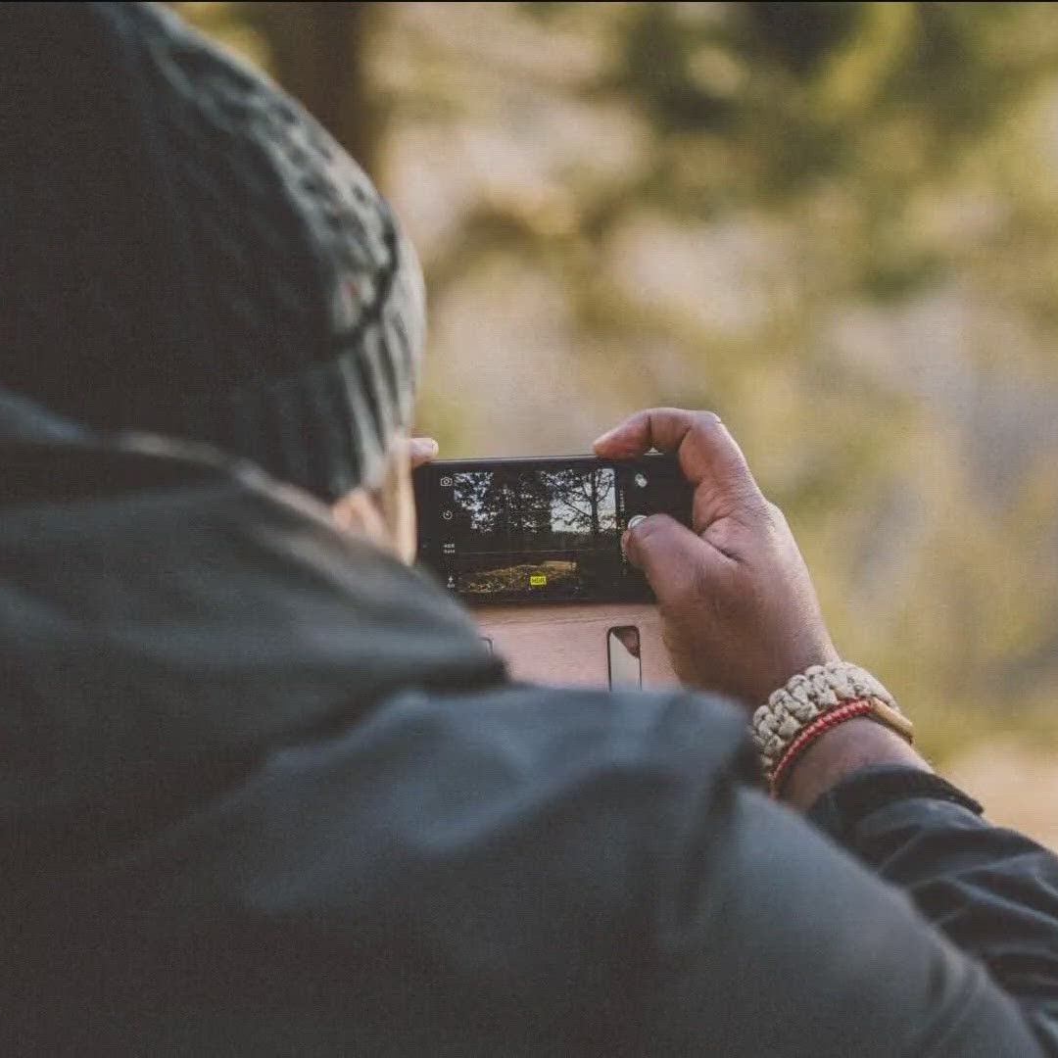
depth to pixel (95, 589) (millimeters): 764
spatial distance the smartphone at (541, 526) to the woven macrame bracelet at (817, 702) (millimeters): 242
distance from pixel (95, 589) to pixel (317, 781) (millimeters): 101
